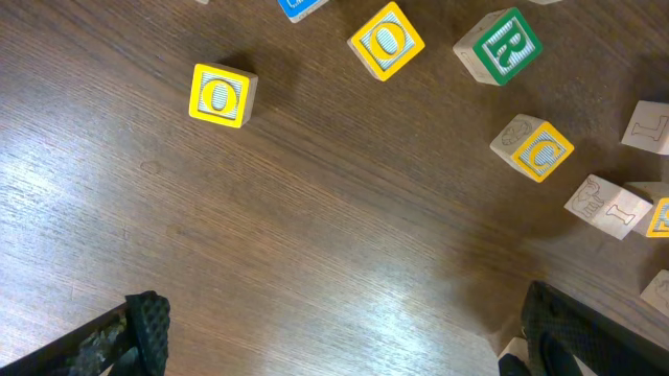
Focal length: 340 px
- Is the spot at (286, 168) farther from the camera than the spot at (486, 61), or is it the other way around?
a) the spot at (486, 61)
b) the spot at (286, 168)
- b
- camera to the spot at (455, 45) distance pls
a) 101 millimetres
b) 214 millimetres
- b
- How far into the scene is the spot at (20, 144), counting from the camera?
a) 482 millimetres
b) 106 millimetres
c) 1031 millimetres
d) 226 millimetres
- d
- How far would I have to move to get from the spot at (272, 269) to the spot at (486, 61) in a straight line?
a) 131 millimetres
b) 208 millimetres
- b
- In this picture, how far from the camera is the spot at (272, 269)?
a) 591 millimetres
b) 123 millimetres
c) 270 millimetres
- c
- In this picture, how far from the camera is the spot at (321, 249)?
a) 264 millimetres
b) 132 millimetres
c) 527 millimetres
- a
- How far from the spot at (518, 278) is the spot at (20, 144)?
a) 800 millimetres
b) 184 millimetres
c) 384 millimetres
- c
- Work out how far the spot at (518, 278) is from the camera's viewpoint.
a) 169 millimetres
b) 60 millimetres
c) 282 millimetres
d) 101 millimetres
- c
